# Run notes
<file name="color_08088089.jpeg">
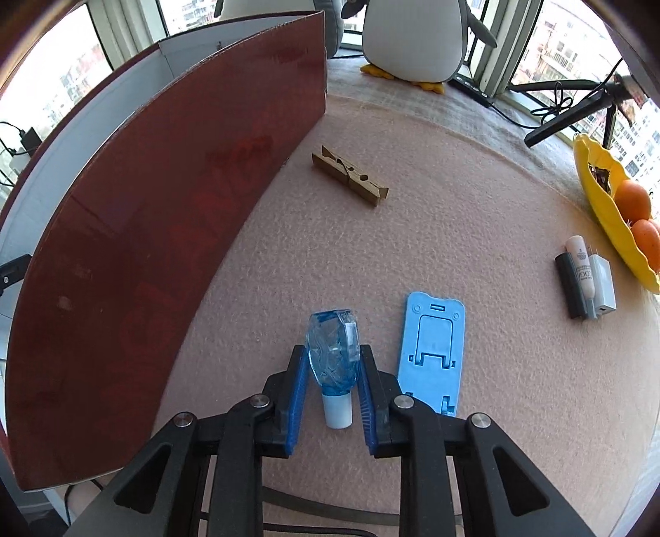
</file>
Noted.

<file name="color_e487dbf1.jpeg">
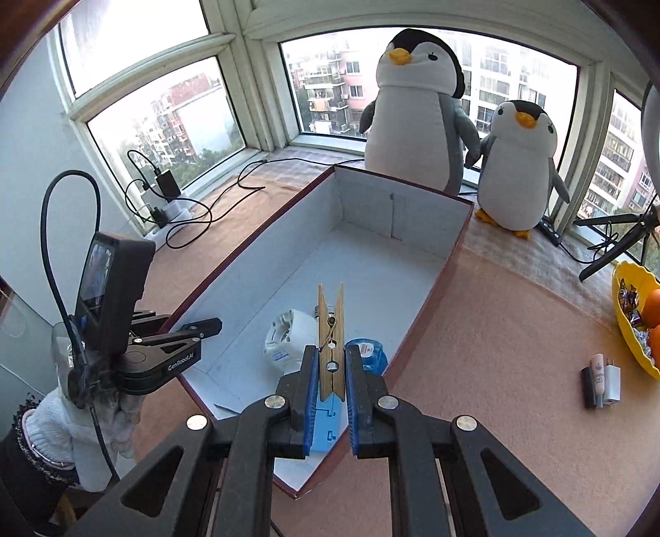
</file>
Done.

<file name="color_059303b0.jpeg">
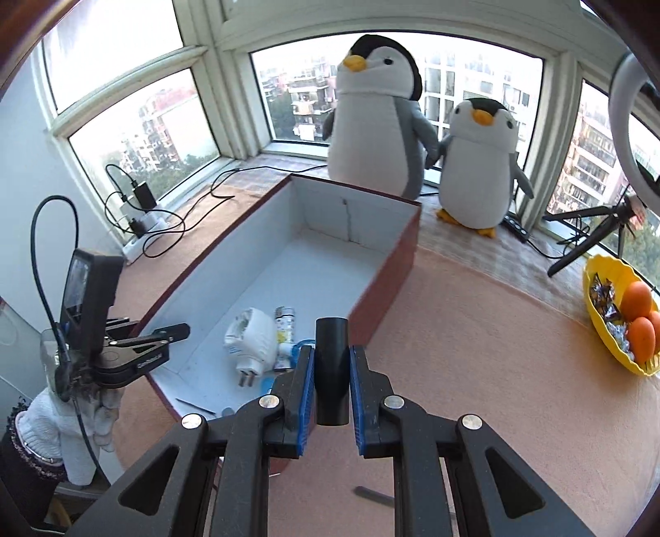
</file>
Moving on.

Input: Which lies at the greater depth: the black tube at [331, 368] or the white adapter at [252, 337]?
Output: Looking at the black tube at [331, 368] and the white adapter at [252, 337], the one further back is the white adapter.
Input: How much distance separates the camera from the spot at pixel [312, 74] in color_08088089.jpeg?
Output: The camera sees the spot at pixel [312, 74] in color_08088089.jpeg at a depth of 138mm.
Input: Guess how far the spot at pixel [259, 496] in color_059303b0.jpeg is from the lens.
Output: In camera coordinates, the spot at pixel [259, 496] in color_059303b0.jpeg has a depth of 41mm.
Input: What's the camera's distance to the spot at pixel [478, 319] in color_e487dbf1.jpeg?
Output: The camera is separated from the spot at pixel [478, 319] in color_e487dbf1.jpeg by 265mm.
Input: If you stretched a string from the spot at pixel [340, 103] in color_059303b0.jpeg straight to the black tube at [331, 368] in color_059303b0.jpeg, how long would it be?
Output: The distance from the spot at pixel [340, 103] in color_059303b0.jpeg to the black tube at [331, 368] in color_059303b0.jpeg is 396mm.
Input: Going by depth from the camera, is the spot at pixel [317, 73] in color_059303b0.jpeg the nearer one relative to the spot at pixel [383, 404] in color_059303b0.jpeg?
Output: No
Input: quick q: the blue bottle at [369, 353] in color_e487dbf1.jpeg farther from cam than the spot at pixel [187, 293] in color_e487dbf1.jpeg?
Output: No
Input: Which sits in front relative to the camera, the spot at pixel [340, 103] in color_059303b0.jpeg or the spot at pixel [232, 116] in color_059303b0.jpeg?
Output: Between the spot at pixel [232, 116] in color_059303b0.jpeg and the spot at pixel [340, 103] in color_059303b0.jpeg, the nearer to the camera turns out to be the spot at pixel [340, 103] in color_059303b0.jpeg.
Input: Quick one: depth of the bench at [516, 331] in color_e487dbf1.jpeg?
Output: The scene depth at the bench at [516, 331] in color_e487dbf1.jpeg is 245mm.
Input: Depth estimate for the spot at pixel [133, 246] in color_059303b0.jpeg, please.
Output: The depth of the spot at pixel [133, 246] in color_059303b0.jpeg is 430mm.
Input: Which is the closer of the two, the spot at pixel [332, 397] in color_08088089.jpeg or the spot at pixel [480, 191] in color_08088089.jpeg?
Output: Of the spot at pixel [332, 397] in color_08088089.jpeg and the spot at pixel [480, 191] in color_08088089.jpeg, the shallower in depth is the spot at pixel [332, 397] in color_08088089.jpeg.
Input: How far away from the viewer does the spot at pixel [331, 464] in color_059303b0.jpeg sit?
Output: The camera sees the spot at pixel [331, 464] in color_059303b0.jpeg at a depth of 207mm.
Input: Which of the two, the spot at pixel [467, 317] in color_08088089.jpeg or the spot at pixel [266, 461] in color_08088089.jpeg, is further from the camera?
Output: Of the two, the spot at pixel [467, 317] in color_08088089.jpeg and the spot at pixel [266, 461] in color_08088089.jpeg, the farther is the spot at pixel [467, 317] in color_08088089.jpeg.
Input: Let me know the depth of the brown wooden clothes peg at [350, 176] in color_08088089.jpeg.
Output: Looking through the camera, the brown wooden clothes peg at [350, 176] in color_08088089.jpeg is about 152mm away.
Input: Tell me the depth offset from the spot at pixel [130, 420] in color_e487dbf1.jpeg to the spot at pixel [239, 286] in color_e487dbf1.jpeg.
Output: The camera's distance to the spot at pixel [239, 286] in color_e487dbf1.jpeg is greater than its distance to the spot at pixel [130, 420] in color_e487dbf1.jpeg by 133mm.
